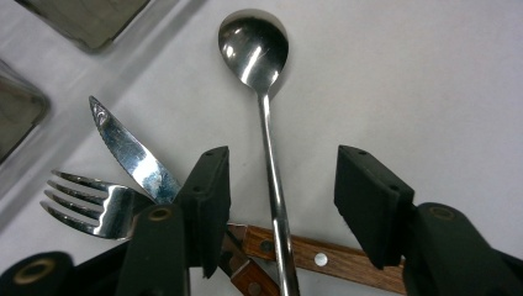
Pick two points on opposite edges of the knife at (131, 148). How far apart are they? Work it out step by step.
Real size ≈ 1.3 cm
Opposite edges: (119, 160), (138, 142)
Apparent size = √((138 - 119)² + (160 - 142)²) = 26 px
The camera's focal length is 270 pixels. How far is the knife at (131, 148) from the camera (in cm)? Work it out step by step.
Depth = focal length × real size / apparent size = 270 × 1.3 / 26 = 13.5 cm
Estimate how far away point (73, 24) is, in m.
0.119
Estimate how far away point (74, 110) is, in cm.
14.1
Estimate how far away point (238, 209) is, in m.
0.138
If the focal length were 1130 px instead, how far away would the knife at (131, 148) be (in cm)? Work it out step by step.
Depth = focal length × real size / apparent size = 1130 × 1.3 / 26 = 56.5 cm
